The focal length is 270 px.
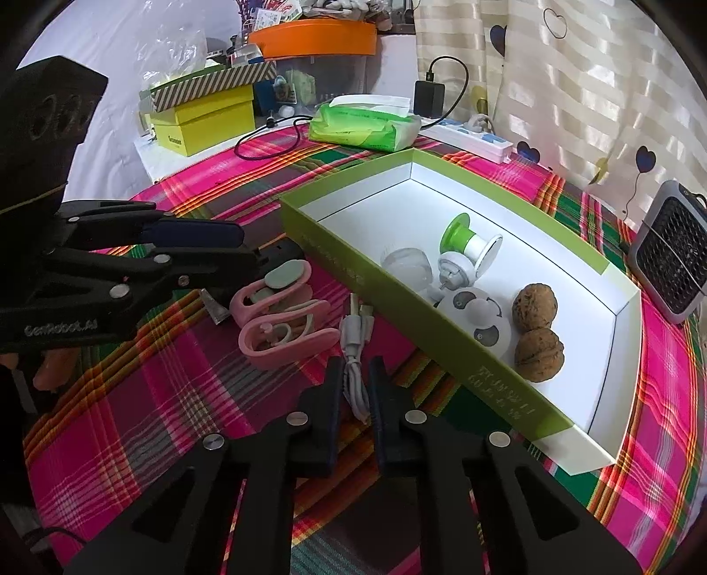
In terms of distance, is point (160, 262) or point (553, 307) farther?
point (553, 307)

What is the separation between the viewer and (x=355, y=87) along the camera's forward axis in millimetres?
467

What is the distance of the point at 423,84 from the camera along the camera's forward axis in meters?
0.327

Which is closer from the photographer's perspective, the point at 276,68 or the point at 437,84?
the point at 437,84

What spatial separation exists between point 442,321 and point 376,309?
46mm

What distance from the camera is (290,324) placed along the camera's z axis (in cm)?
12.9

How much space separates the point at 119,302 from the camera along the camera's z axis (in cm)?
6.2

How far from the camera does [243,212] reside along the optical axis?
220 mm

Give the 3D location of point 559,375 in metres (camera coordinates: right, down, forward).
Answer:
(0.123, 0.046, 0.121)

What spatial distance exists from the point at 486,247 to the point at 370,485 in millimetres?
141

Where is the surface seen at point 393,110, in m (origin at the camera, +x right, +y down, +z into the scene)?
(0.053, -0.237, 0.286)

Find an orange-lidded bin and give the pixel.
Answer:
(313, 32)

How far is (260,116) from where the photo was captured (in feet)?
1.531

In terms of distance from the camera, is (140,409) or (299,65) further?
(299,65)

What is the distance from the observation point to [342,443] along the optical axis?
107 mm

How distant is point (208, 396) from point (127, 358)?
73 millimetres

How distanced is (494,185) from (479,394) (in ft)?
0.540

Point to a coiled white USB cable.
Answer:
(355,349)

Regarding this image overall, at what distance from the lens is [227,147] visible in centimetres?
35.6
